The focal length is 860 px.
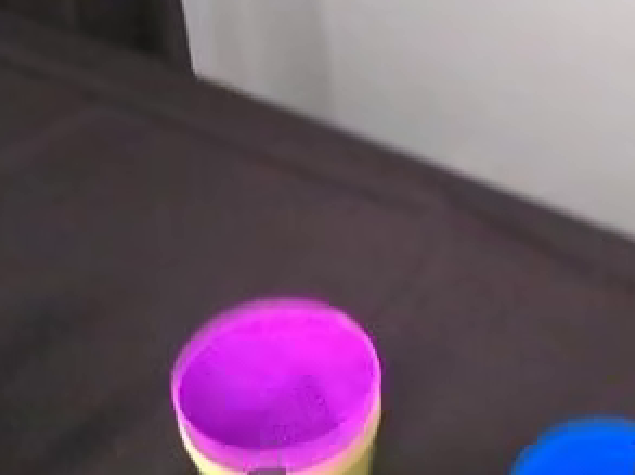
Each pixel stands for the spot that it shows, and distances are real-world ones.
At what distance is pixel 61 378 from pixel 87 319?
0.121ft

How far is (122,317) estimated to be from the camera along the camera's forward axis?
427 mm

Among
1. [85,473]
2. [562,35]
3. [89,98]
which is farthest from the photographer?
[562,35]

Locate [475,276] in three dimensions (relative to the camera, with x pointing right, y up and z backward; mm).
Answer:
(81, -20, -432)

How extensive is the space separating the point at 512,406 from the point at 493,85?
47.1cm

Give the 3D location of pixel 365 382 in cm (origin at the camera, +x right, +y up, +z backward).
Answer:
(1.6, -4.7, -27.9)

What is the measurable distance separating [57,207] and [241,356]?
0.805 ft

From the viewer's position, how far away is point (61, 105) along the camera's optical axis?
58.8cm

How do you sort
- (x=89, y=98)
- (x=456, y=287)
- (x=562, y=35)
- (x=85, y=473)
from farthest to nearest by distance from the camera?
1. (x=562, y=35)
2. (x=89, y=98)
3. (x=456, y=287)
4. (x=85, y=473)

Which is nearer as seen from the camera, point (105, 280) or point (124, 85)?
point (105, 280)

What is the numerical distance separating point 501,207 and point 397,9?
388 mm

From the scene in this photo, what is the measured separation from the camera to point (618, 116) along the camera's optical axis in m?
0.709

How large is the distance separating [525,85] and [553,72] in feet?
0.109

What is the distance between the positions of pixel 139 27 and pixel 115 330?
0.487 m

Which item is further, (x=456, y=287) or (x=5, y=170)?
(x=5, y=170)

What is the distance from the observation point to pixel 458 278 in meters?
0.433

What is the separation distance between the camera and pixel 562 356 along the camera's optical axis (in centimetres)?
38.8

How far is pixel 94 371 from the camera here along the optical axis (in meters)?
0.400

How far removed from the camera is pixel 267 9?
0.923 meters

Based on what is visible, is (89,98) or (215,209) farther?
(89,98)

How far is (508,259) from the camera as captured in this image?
0.441 metres

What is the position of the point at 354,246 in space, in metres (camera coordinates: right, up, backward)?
(0.020, -0.004, -0.457)

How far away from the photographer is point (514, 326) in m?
0.405
